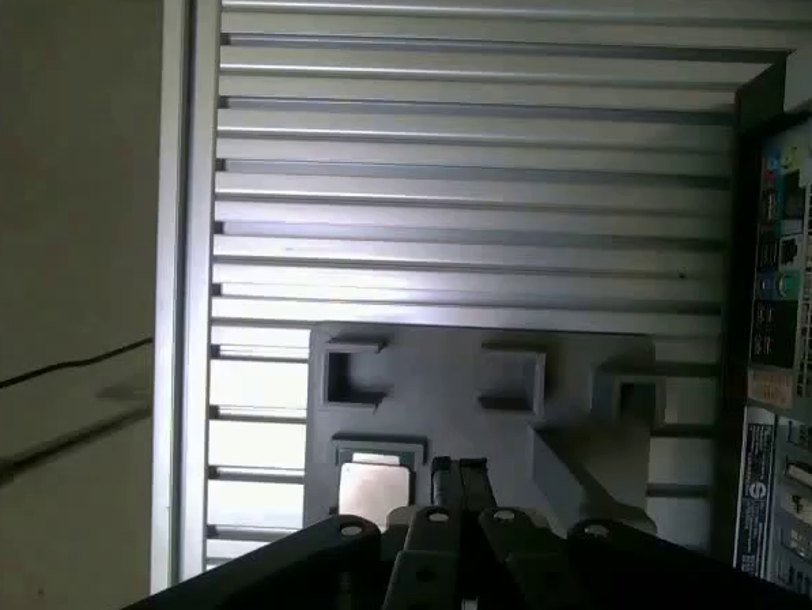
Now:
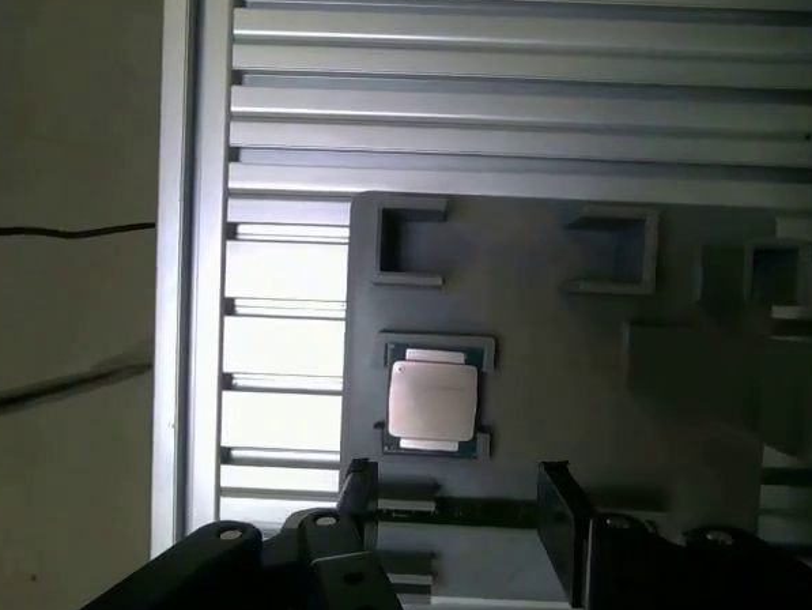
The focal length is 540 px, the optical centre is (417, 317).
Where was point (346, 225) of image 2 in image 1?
[306, 347]
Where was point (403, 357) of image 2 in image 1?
[350, 459]
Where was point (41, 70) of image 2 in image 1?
[51, 116]
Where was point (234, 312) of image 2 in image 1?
[218, 416]
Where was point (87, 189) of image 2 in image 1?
[94, 228]
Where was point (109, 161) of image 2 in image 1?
[114, 201]
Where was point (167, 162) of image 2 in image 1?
[163, 296]
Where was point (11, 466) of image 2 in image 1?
[22, 488]
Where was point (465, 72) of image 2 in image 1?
[403, 224]
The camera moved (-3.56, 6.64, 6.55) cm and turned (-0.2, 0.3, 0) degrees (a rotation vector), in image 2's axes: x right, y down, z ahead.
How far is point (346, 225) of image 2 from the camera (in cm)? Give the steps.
Match in image 1: (306, 347)
Lens distortion: small
With the camera's turn undone = (306, 347) rotated by (0.2, -0.3, 0) degrees = (303, 345)
Shift in y = 345 - 225 = 120 px
Pixels from centre = 345 - 317 = 28 px
Depth = (focal length · move down - pixels from centre · move ahead) / shift = (540 · 6.64 - 28 · 6.55) / 120 = (3585.6 - 183.4) / 120 = 3402.2 / 120 = 28.4 cm
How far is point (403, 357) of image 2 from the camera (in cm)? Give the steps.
Match in image 1: (350, 459)
Lens distortion: small
With the camera's turn undone = (350, 459) rotated by (0.2, -0.3, 0) degrees = (347, 457)
Shift in y = 457 - 357 = 100 px
Pixels from centre = 457 - 317 = 140 px
Depth = (focal length · move down - pixels from centre · move ahead) / shift = (540 · 6.64 - 140 · 6.55) / 100 = (3585.6 - 917) / 100 = 2668.6 / 100 = 26.7 cm
